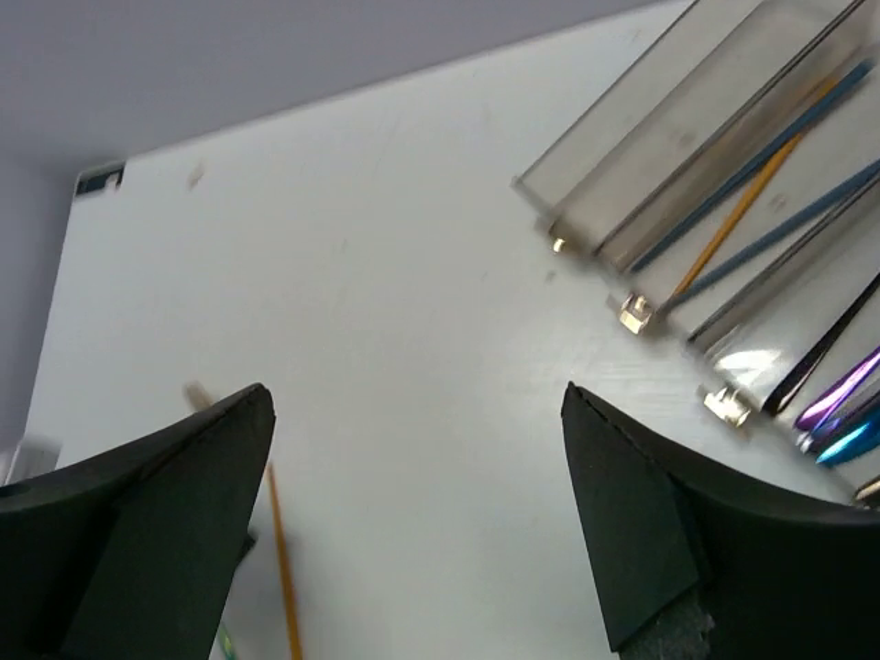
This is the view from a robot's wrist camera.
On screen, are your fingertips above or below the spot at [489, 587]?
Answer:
Above
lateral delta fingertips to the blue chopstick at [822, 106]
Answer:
Right: 25.5 centimetres
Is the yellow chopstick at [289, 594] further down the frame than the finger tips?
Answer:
Yes
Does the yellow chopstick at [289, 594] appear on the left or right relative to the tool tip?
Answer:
Left
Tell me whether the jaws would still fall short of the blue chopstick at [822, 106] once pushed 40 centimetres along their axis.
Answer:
No
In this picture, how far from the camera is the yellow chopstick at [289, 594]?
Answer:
46.2 centimetres
